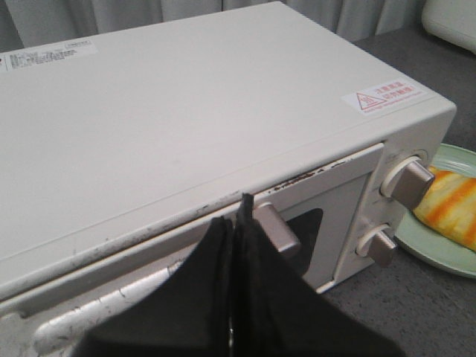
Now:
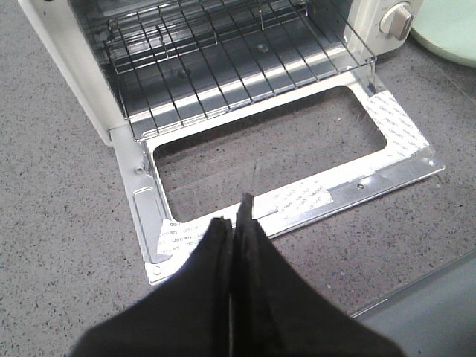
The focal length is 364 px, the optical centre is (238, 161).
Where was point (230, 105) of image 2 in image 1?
out of view
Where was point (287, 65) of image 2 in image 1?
hidden
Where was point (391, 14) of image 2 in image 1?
[369, 240]
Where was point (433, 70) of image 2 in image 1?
[423, 280]
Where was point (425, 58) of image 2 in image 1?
[408, 262]
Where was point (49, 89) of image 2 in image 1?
out of view
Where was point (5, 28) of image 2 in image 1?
out of view
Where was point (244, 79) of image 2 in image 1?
hidden
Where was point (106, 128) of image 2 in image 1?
out of view
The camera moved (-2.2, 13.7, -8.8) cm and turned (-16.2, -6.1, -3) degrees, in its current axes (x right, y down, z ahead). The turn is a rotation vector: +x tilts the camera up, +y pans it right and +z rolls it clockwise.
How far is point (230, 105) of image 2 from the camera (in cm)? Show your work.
Match in image 1: out of view, so can't triangulate
Depth by eye ≈ 38.2 cm
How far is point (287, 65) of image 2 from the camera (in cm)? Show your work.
Match in image 1: hidden, so can't triangulate
Depth by eye ≈ 40.7 cm
